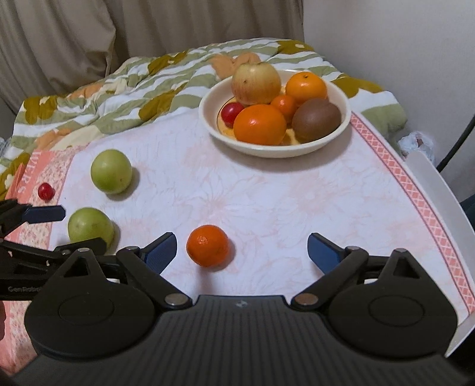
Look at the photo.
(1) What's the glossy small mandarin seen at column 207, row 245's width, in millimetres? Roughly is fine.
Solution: 38
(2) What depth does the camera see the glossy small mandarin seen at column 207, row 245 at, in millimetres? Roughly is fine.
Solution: 167
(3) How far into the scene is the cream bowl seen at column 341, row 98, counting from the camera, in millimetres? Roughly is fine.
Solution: 268
